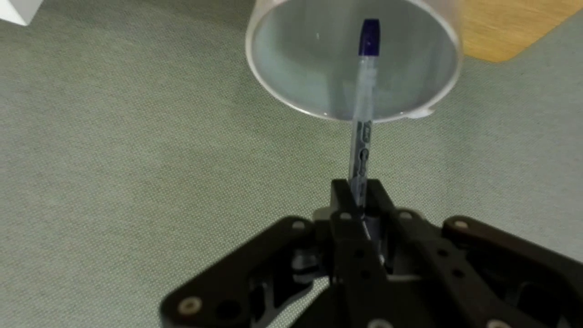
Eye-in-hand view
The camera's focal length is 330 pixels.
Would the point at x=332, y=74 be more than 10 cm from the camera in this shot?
yes
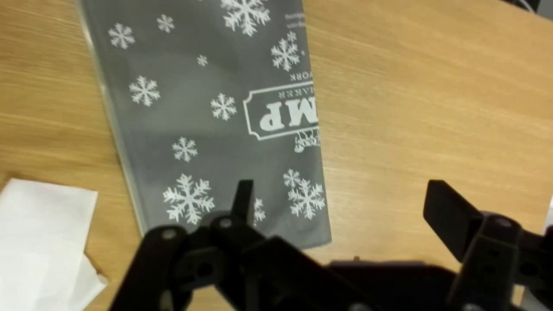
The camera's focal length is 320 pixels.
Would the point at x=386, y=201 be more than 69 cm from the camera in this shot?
no
